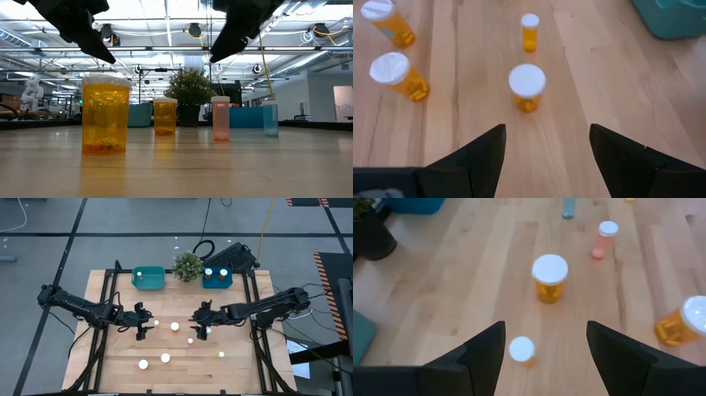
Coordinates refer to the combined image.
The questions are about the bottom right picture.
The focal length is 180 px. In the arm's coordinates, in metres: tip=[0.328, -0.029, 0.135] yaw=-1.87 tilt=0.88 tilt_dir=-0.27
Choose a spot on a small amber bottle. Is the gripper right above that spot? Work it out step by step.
Small amber bottle: at (522, 350)
Spot straight below the gripper: (543, 368)
Error right in the picture ≈ -0.024 m
Error up in the picture ≈ 0.008 m
Picture right, in the arm's axes = (cos(yaw), sin(yaw)) = (cos(-1.87), sin(-1.87)) = (-0.295, -0.956)
Picture up, in the arm's axes = (-sin(yaw), cos(yaw)) = (0.956, -0.295)
Move = error right * picture right + error up * picture up = -0.024 * (-0.295, -0.956) + 0.008 * (0.956, -0.295) = (0.015, 0.021) m
Goal = tip + move = (0.328, -0.029) + (0.015, 0.021) = (0.343, -0.008) m
Distance to move = sqrt(0.015^2 + 0.021^2) = 0.026 m
Lined up (within 0.02 m)? 0.026 >= 0.02, so no
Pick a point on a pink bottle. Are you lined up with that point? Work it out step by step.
Pink bottle: at (602, 238)
Spot straight below the gripper: (543, 368)
Error right in the picture ≈ 0.094 m
Error up in the picture ≈ 0.173 m
Picture right, in the arm's axes = (cos(yaw), sin(yaw)) = (cos(-1.87), sin(-1.87)) = (-0.295, -0.956)
Picture up, in the arm's axes = (-sin(yaw), cos(yaw)) = (0.956, -0.295)
Move = error right * picture right + error up * picture up = 0.094 * (-0.295, -0.956) + 0.173 * (0.956, -0.295) = (0.138, -0.141) m
Goal = tip + move = (0.328, -0.029) + (0.138, -0.141) = (0.466, -0.170) m
Distance to move = sqrt(0.138^2 + (-0.141)^2) = 0.197 m
Lined up (within 0.02 m)? 0.197 >= 0.02, so no
